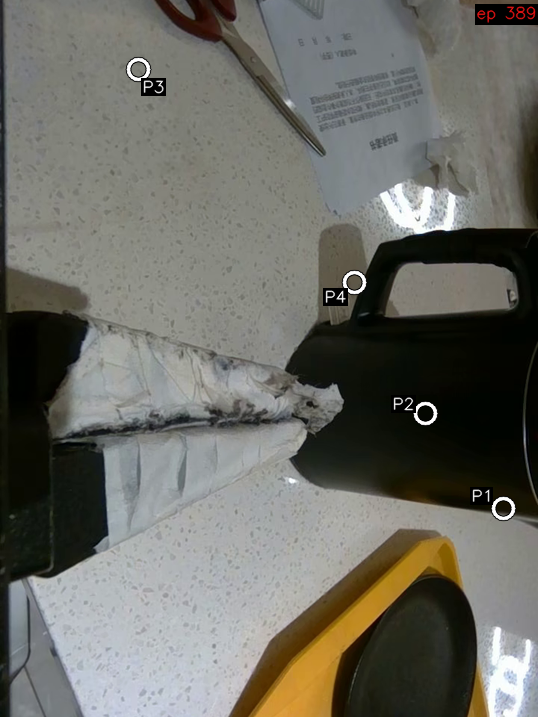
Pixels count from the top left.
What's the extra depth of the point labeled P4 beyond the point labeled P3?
~12.4 centimeters
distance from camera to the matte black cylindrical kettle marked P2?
~28.7 centimeters
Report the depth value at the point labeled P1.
~27.7 centimeters
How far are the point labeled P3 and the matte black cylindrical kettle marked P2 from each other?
~27.9 centimeters
